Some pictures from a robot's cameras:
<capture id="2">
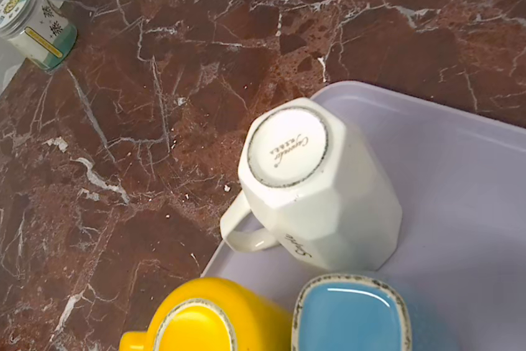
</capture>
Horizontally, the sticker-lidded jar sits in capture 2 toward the left.
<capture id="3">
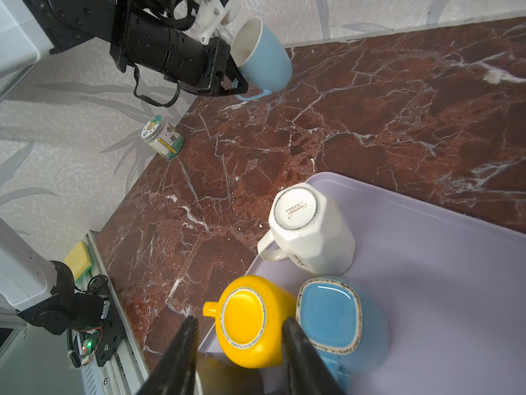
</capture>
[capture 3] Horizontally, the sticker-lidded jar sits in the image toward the left.
